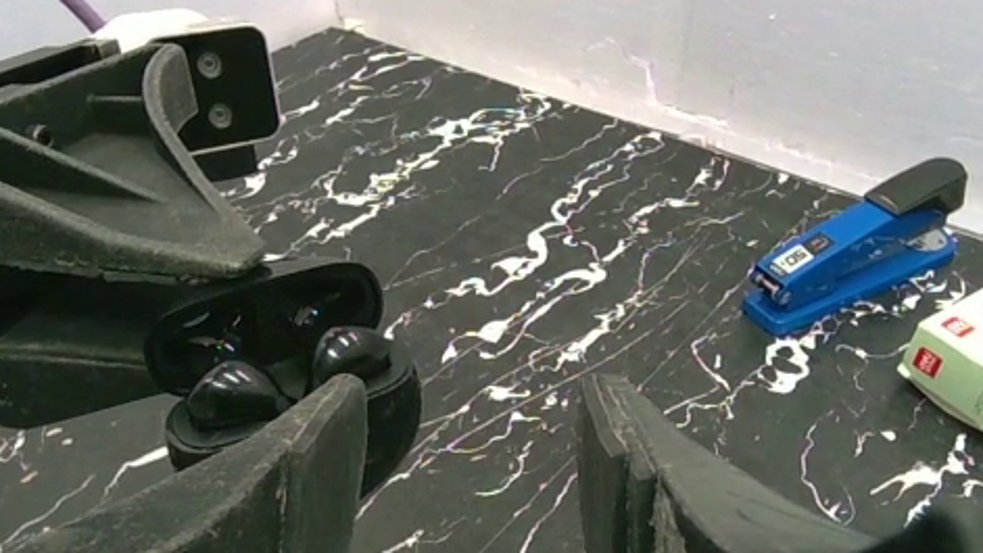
**Question:** Which one's nearer, the blue stapler at (885, 241) or the tiny black earbud at (357, 351)?
A. the blue stapler
B. the tiny black earbud
**Answer:** B.

**Question:** The blue stapler at (885, 241) — real length?
A. 219 mm
B. 148 mm
**Answer:** B.

